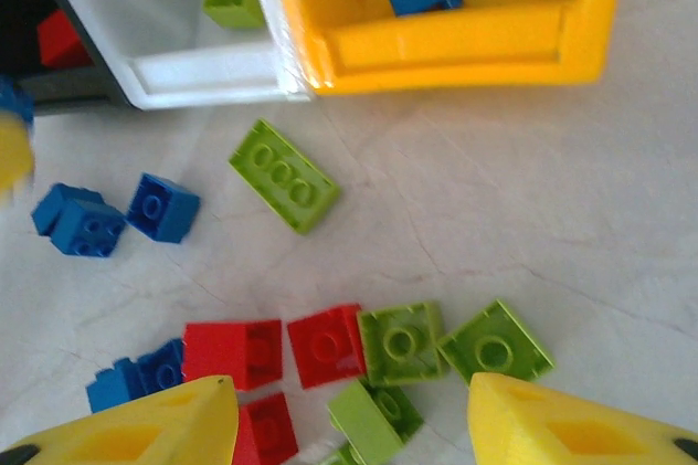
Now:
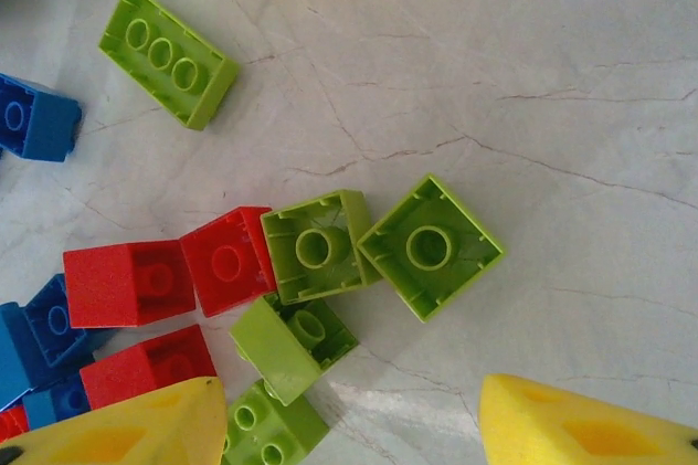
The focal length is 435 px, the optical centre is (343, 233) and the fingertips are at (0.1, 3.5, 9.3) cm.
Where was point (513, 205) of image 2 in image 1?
[559, 324]
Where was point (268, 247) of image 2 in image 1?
[362, 339]
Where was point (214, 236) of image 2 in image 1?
[316, 325]
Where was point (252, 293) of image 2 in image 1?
[345, 374]
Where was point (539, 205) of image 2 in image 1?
[580, 327]
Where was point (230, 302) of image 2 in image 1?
[325, 379]
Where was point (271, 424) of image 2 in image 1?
out of view
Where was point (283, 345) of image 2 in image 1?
[371, 419]
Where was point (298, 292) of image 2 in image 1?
[383, 376]
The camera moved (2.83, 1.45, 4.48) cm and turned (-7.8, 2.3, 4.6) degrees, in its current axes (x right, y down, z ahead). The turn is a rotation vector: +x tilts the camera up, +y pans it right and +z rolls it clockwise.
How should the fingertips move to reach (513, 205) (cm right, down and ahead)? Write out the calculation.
Same point in image 1: (559, 324)
Lens distortion: small
With the camera's turn undone = (559, 324) rotated by (7.8, -2.3, -4.6) degrees = (538, 246)
Disparity in y = 246 - 205 = 41 px
Pixels from centre = 246 - 233 = 13 px
Depth = (focal length * move down - pixels from centre * move ahead) / disparity = (435 * 1.45 - 13 * 4.48) / 41 = (630.75 - 58.24) / 41 = 572.51 / 41 = 14.0 cm
Right of the camera = (x - centre x) * depth / focal length = (513 - 343) * 14.0 / 435 = 5.5 cm
Down from the camera = (y - centre y) * depth / focal length = (205 - 233) * 14.0 / 435 = -0.9 cm
From the fingertips = (right, down, depth) - fingertips = (5.5, -0.9, 14.0) - (0.1, 3.5, 9.3) = (5.4, -4.4, 4.7) cm
Is that point where the fingertips would close? no
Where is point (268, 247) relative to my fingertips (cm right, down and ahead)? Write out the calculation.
Same point in image 1: (362, 339)
Lens distortion: small
With the camera's turn undone = (362, 339) rotated by (7.8, -2.3, -4.6) degrees = (350, 277)
Disparity in x = 350 - 268 = 82 px
Pixels from centre = 350 - 343 = 7 px
Depth = (focal length * move right - pixels from centre * move ahead) / disparity = (435 * 2.83 - 7 * 4.48) / 82 = (1231.05 - 31.36) / 82 = 1199.69 / 82 = 14.6 cm
Right of the camera = (x - centre x) * depth / focal length = (268 - 343) * 14.6 / 435 = -2.5 cm
Down from the camera = (y - centre y) * depth / focal length = (247 - 233) * 14.6 / 435 = 0.5 cm
From the fingertips = (right, down, depth) - fingertips = (-2.5, 0.5, 14.6) - (0.1, 3.5, 9.3) = (-2.6, -3.0, 5.3) cm
Is that point where the fingertips would close? no
